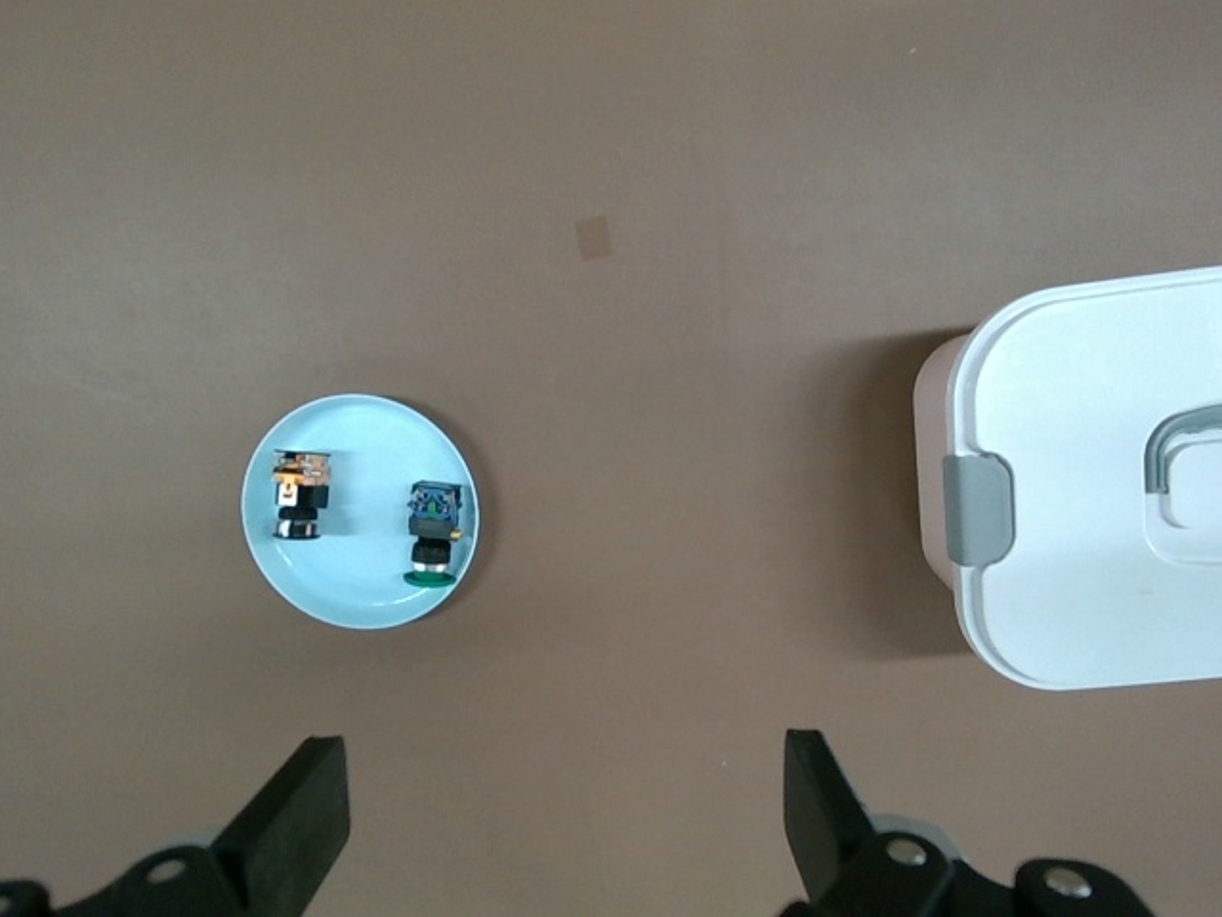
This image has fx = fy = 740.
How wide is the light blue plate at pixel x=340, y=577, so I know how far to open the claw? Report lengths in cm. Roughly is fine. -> 18 cm.
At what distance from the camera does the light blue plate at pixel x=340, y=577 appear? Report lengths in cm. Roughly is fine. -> 59 cm.
